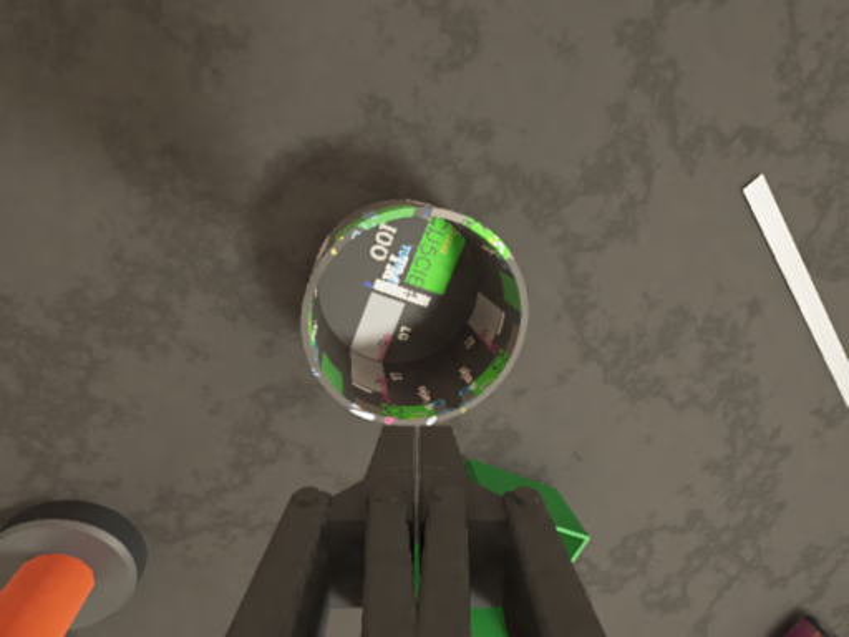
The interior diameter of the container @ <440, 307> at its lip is 0.10 m.
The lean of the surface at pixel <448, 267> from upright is 90 deg.
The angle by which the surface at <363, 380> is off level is 89 deg.
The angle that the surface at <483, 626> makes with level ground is 90 deg.
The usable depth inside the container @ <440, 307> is 0.07 m.
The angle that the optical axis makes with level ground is 69 deg.
